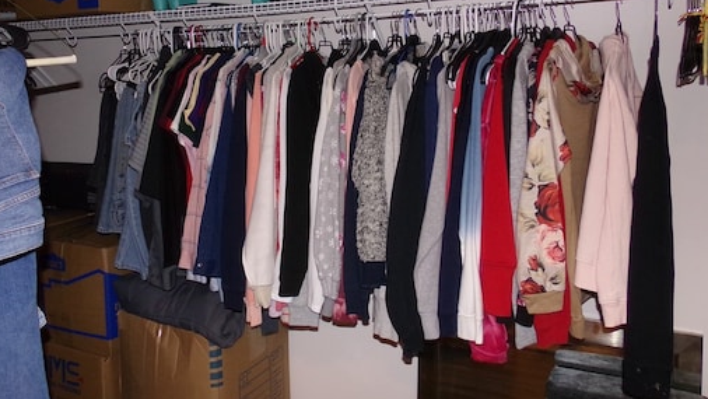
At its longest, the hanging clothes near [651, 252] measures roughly 3 feet.
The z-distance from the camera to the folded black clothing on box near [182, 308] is 8 feet.
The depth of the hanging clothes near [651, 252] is 5 feet.
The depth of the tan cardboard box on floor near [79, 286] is 8 feet.
